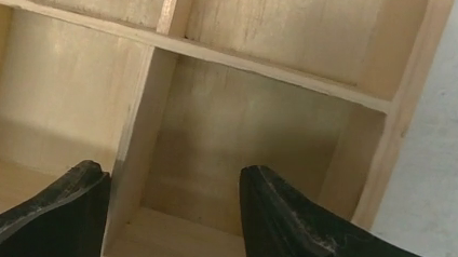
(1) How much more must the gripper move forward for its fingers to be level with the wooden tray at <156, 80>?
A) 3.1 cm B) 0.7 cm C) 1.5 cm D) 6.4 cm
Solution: A
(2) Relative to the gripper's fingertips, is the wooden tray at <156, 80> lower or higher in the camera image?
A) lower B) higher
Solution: B
